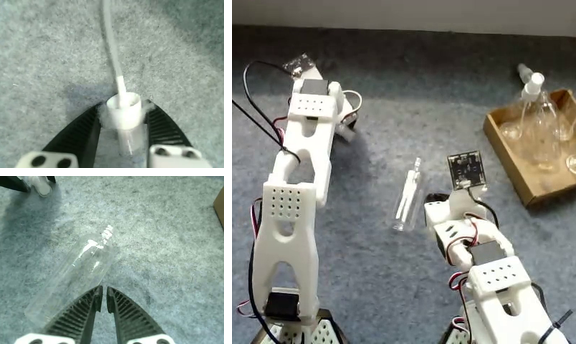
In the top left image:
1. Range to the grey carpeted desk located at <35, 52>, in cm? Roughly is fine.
about 10cm
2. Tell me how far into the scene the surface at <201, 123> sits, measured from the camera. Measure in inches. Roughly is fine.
about 5in
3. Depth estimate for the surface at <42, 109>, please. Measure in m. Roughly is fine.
about 0.11m
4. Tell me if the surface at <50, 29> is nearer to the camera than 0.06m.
no
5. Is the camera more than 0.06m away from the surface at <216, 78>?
yes
